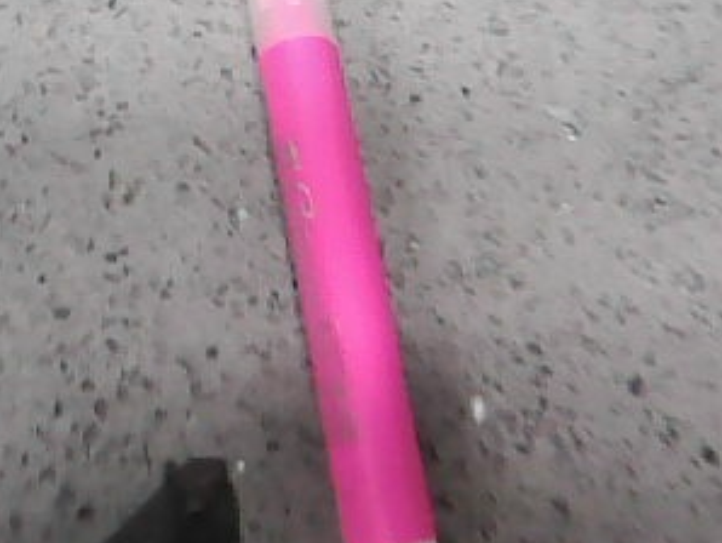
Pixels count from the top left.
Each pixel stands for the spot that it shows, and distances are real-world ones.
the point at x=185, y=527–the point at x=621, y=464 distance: 5.5 in
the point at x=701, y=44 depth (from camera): 9.7 in
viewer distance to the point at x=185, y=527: 3.9 in
